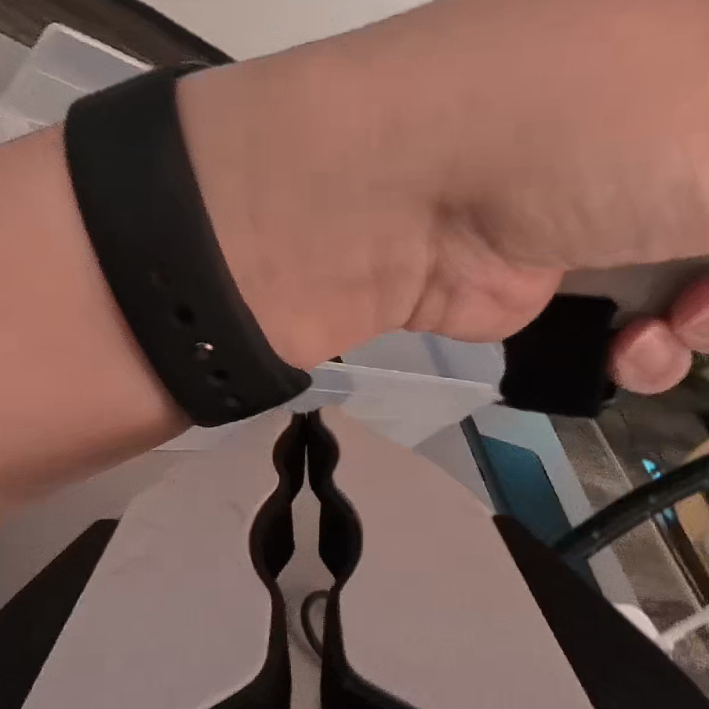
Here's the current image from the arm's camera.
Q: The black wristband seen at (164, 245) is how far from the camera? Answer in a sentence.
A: Its depth is about 110mm.
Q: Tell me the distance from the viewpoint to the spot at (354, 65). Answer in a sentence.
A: It's about 105mm away.
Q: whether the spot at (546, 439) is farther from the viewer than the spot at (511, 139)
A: Yes.
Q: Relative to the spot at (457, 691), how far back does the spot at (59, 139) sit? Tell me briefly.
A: Just about 53mm.
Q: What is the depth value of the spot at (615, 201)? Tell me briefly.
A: 102mm or so.
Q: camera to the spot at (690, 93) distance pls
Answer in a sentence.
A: It's roughly 96mm from the lens.
